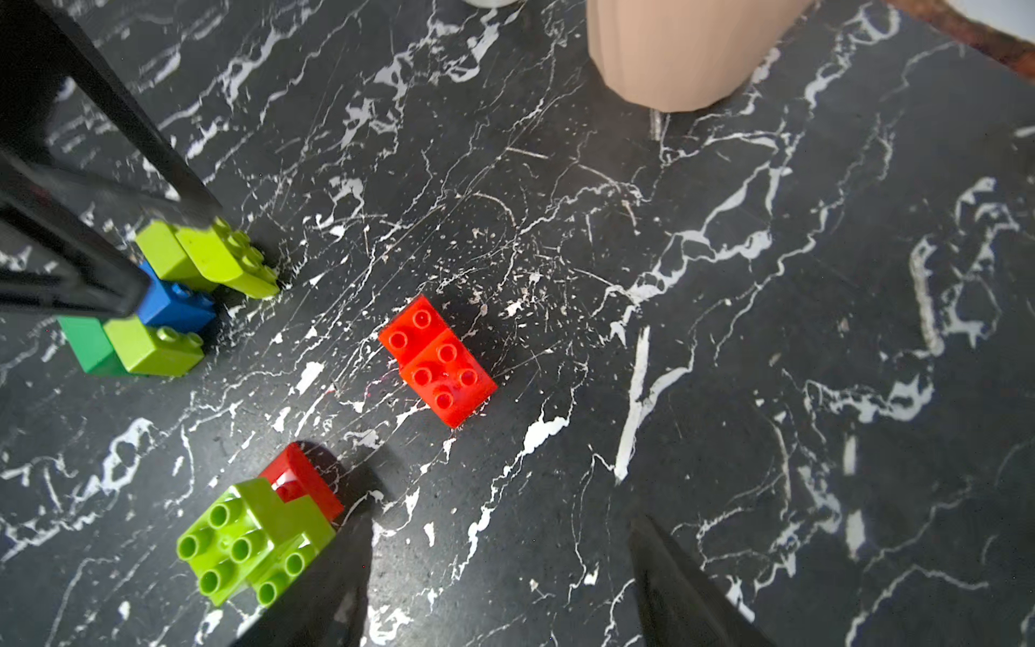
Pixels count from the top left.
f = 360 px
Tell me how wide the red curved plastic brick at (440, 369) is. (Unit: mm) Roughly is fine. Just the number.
31
